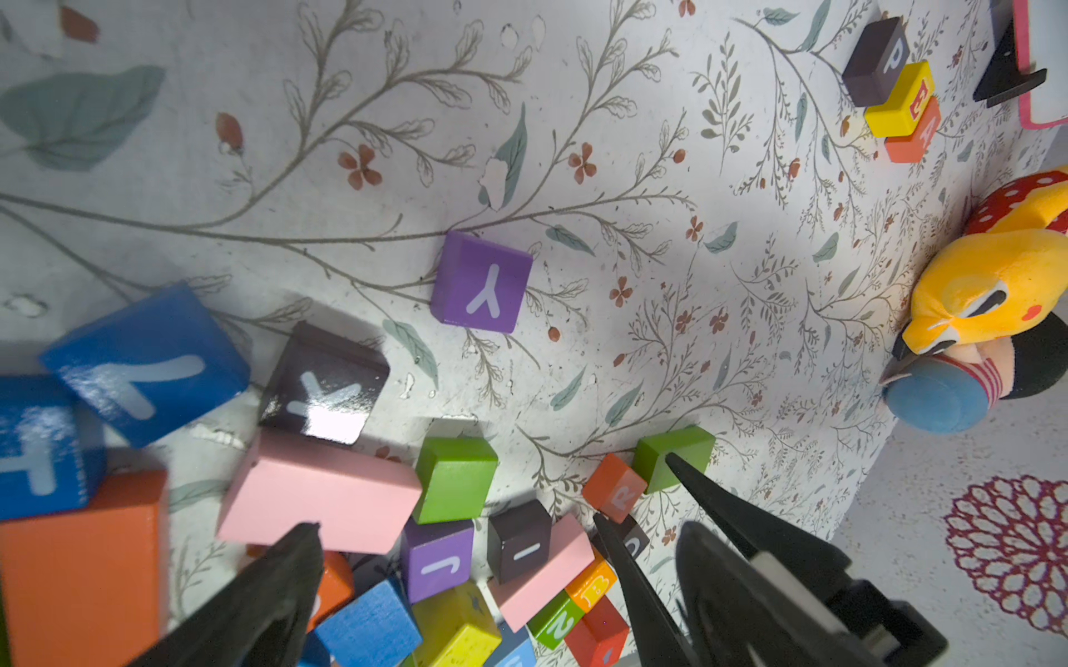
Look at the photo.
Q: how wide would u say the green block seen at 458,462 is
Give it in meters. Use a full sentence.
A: The green block seen at 458,462 is roughly 0.03 m across.
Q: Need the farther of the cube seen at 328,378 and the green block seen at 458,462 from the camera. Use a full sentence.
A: Depth comparison of the cube seen at 328,378 and the green block seen at 458,462: the farther is the green block.
